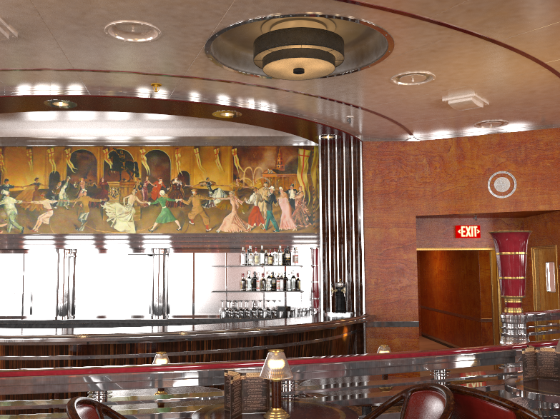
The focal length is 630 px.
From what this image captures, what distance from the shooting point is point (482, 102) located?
24.0 ft

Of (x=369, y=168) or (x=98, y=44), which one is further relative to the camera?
(x=369, y=168)

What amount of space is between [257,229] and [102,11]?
521cm

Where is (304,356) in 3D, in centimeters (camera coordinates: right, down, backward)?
(29, 177, -764)

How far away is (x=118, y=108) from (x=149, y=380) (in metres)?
5.15

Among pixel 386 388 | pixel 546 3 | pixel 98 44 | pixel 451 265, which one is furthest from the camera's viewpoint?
pixel 451 265

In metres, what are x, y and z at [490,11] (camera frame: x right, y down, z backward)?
(1.59, -1.49, -4.80)

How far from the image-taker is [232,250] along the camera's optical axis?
9640mm

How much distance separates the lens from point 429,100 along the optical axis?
24.0 ft

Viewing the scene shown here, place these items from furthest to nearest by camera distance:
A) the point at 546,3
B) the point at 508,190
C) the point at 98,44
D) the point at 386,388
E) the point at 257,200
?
the point at 257,200, the point at 508,190, the point at 98,44, the point at 546,3, the point at 386,388

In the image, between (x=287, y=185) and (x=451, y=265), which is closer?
(x=287, y=185)

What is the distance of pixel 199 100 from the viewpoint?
7.09 metres

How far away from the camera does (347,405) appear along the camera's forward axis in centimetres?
291

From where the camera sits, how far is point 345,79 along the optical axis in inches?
255

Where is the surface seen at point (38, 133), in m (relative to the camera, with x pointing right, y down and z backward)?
(-3.63, -1.15, -9.46)

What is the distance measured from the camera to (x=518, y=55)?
19.0 feet

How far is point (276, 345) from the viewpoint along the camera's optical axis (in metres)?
7.29

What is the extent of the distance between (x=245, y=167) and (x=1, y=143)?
3.69 m

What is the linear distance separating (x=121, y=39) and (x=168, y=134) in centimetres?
429

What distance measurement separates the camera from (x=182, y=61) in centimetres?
584

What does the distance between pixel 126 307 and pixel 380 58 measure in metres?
5.70

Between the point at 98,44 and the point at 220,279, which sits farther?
the point at 220,279

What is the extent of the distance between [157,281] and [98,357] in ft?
9.83
